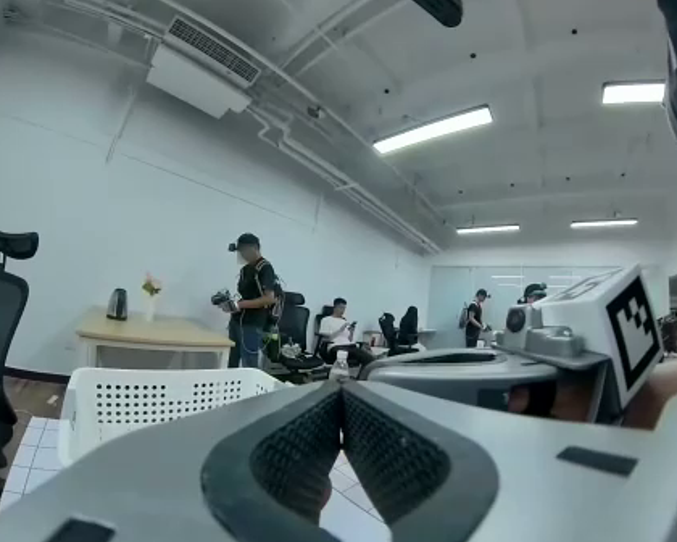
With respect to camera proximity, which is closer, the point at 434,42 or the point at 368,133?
the point at 434,42

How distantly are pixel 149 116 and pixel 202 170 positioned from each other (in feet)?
2.665

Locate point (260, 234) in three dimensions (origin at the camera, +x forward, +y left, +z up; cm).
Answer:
(292.6, 97.5, 44.8)

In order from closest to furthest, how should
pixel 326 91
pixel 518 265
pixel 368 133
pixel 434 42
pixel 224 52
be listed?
1. pixel 224 52
2. pixel 434 42
3. pixel 326 91
4. pixel 368 133
5. pixel 518 265

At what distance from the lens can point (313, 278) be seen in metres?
3.574

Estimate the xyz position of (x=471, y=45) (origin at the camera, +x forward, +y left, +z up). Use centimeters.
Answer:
(171.2, -135.8, 226.6)

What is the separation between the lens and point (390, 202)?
4.493m

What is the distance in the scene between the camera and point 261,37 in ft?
5.766

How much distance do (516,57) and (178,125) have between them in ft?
12.138

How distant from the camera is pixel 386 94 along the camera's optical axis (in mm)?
2584

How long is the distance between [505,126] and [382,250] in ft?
10.140

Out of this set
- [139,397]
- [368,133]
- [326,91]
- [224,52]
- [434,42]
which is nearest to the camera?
[139,397]

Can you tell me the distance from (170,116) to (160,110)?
4.97 inches

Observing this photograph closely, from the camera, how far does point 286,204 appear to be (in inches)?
125.97

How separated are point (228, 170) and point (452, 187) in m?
4.212

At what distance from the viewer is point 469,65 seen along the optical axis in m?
1.945

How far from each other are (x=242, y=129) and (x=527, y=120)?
380.0cm

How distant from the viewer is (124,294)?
1484 mm

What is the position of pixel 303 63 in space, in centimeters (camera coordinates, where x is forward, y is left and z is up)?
(213.2, 38.2, 225.9)

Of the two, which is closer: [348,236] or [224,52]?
[224,52]

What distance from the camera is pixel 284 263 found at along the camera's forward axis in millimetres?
3201

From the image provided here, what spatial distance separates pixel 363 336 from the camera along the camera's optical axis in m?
4.320
